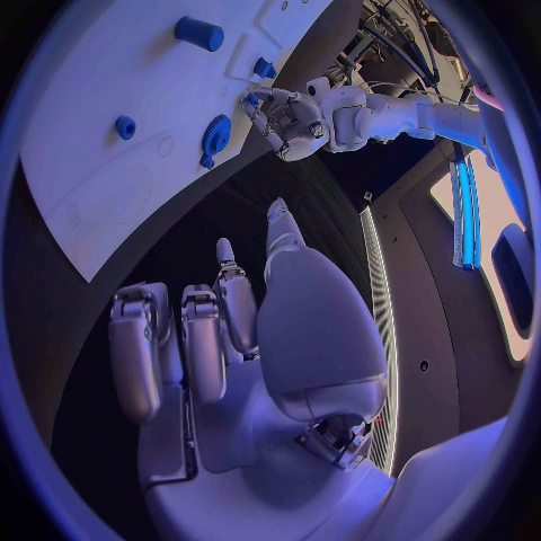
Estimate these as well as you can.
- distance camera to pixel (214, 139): 20.6 centimeters.
